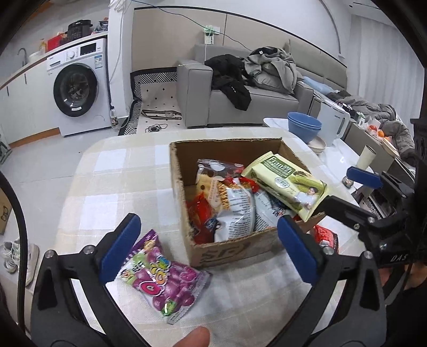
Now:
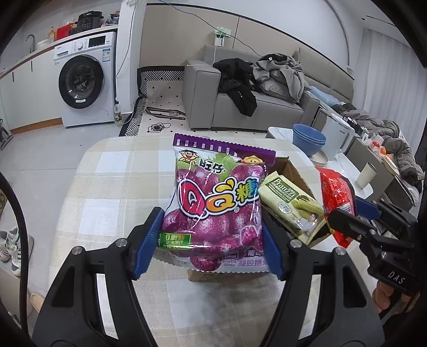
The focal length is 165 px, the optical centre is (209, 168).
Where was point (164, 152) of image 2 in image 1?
[159, 147]
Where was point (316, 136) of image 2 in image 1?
[312, 122]
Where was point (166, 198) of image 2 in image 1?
[165, 188]
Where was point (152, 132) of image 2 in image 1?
[149, 133]
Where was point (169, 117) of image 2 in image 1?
[165, 117]
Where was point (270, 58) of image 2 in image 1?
[260, 51]
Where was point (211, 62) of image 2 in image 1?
[203, 60]
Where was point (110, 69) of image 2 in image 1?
[103, 75]
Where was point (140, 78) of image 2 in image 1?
[134, 82]
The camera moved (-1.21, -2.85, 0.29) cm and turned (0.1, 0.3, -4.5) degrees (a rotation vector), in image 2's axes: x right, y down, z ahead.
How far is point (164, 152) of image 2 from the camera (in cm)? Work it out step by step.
Same point in image 1: (159, 147)
Lens distortion: small
Corrected for the turn = (159, 147) rotated by (-0.1, -0.3, 4.5) degrees = (160, 143)
Parallax in y = 143 − 152 = -9 px, too small to triangulate
Estimated depth ≈ 49.1 cm
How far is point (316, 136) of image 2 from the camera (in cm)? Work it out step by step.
Same point in image 1: (312, 122)
Lens distortion: too large to triangulate
Estimated depth ≈ 77.3 cm
